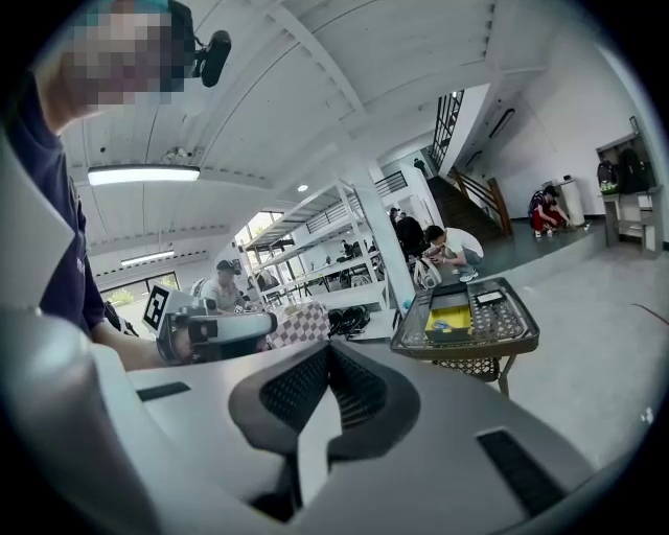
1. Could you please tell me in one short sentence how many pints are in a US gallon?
There are 8 pints in a US gallon.
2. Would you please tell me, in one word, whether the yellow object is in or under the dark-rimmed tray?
In
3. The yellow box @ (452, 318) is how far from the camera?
0.65 m
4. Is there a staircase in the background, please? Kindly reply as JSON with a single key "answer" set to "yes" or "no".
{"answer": "yes"}
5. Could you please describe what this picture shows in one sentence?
A wide-angle view from a gripper shows a bright, white-walled indoor space with a person in a dark shirt close by on the left, a tray-like table holding a yellow item, and several other people and a staircase in the background.
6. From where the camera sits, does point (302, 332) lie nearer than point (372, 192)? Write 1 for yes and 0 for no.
1
